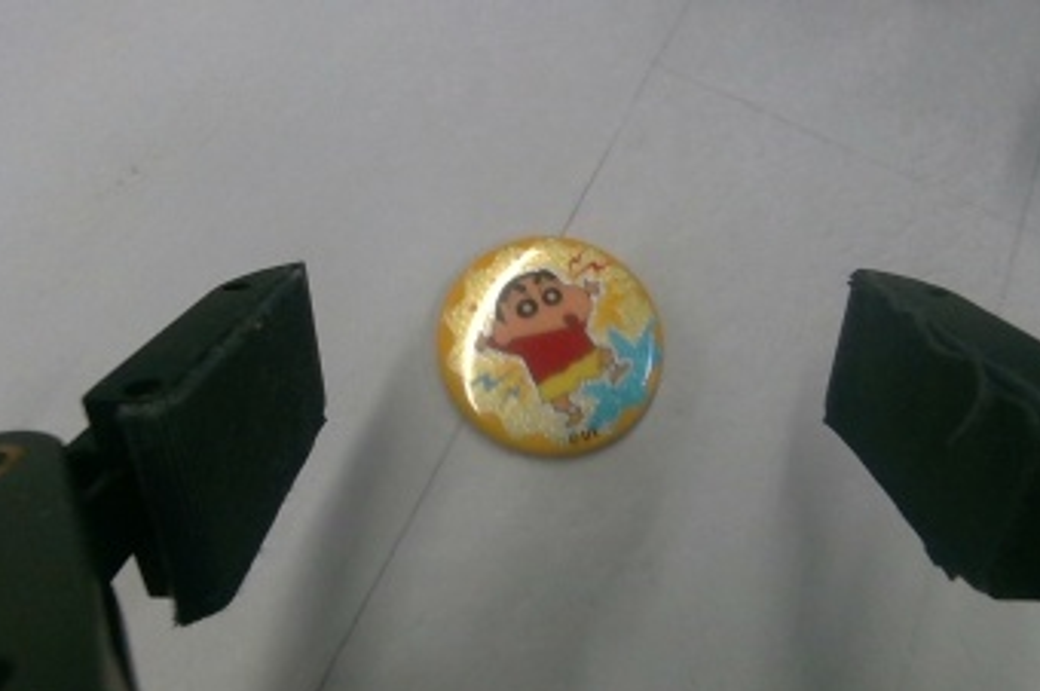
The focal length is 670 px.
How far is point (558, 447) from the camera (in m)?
0.124
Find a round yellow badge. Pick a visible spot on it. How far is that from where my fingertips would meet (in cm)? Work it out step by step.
Where the fingertips would meet: pixel (561, 338), depth ≈ 10.8 cm
Round yellow badge: pixel (549, 328), depth ≈ 12.8 cm
Ahead = object depth - fingertip depth = 12.8 - 10.8 = 2.0 cm
Right of the fingertips ≈ -0.2 cm
Down from the fingertips ≈ -0.3 cm
Total distance = √(ahead² + right² + down²) = √(2.0² + (-0.2)² + (-0.3)²) = 2.0 cm
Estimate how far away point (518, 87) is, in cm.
15.4
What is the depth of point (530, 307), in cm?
12.9
